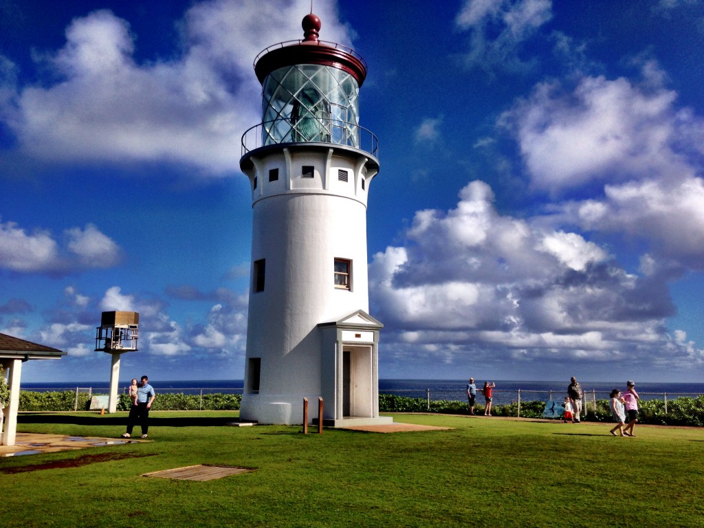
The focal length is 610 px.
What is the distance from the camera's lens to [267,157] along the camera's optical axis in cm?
2220

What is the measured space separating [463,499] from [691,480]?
3.88 metres

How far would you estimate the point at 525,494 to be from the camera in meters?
8.17

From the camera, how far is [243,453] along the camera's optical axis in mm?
12258

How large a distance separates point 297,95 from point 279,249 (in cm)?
561

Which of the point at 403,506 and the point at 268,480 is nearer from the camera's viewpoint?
the point at 403,506

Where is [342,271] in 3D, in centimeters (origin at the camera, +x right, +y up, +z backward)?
(-34, -29, -2192)

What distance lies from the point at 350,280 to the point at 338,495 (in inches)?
547

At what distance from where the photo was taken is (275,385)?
2058 centimetres

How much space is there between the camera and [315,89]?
21.8m

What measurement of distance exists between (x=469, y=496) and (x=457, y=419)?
15.6 metres

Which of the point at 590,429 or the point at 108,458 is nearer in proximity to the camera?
the point at 108,458

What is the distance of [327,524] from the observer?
6.67 meters

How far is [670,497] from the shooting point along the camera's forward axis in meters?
7.98

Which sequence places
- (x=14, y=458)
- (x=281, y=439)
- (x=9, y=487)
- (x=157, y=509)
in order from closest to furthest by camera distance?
1. (x=157, y=509)
2. (x=9, y=487)
3. (x=14, y=458)
4. (x=281, y=439)

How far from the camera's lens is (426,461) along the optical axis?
11.2 metres

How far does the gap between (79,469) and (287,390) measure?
10.5 meters

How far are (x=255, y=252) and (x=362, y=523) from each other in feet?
53.7

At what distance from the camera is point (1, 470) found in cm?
1012

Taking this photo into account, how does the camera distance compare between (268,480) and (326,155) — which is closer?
(268,480)

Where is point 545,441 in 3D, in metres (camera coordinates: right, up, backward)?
(4.64, -4.25, -14.54)

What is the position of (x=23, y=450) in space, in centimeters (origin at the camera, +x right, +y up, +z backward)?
(-686, -390, -1266)

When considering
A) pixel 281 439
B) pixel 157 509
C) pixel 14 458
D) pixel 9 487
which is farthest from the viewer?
pixel 281 439
